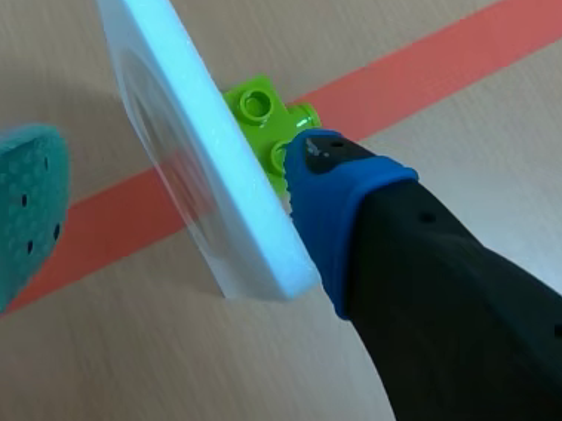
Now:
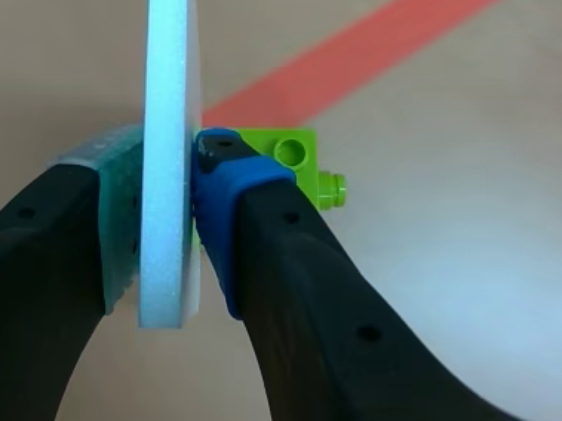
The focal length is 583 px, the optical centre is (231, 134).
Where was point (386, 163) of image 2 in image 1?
[490, 166]
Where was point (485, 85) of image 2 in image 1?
out of view
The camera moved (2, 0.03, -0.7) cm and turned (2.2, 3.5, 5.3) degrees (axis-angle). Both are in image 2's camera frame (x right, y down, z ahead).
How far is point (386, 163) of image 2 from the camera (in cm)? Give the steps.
Match in image 1: (490, 166)
Lens distortion: small
With the camera's turn undone = (490, 166) rotated by (-2.2, -3.5, -5.3) degrees = (452, 165)
Disparity in x = 452 - 386 = 66 px
Pixels from centre = 452 - 231 = 221 px
Depth = (focal length · move right - pixels from centre · move ahead) / disparity = (583 · 2 - 221 · (-0.7)) / 66 = (1166 - (-154.7)) / 66 = 1320.7 / 66 = 20.0 cm
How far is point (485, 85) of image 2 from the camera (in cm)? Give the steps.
Match in image 1: out of view, so can't triangulate
Depth by eye ≈ 20.7 cm
